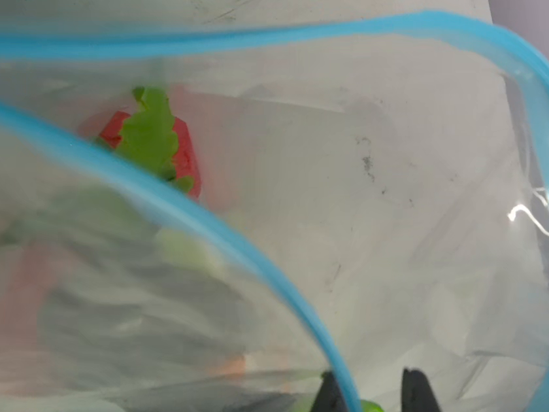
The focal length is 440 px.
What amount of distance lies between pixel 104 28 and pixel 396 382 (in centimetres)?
38.1

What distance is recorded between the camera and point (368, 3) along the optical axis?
50.1 cm

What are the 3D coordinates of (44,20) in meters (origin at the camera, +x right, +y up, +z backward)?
(-0.150, 0.120, -0.332)

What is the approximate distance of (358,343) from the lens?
42.3 cm

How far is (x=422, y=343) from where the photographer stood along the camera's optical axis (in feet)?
1.511

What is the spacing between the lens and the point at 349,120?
1.483ft

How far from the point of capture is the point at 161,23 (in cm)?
37.2

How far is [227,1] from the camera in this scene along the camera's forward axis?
0.404 meters

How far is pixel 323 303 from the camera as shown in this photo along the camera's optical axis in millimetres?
409

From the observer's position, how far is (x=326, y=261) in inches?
16.34

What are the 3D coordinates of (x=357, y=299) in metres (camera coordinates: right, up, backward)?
(0.082, -0.083, -0.428)

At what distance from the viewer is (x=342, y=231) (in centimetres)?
42.9

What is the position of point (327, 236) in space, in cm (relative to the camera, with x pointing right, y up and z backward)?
(5.2, -2.6, -42.0)
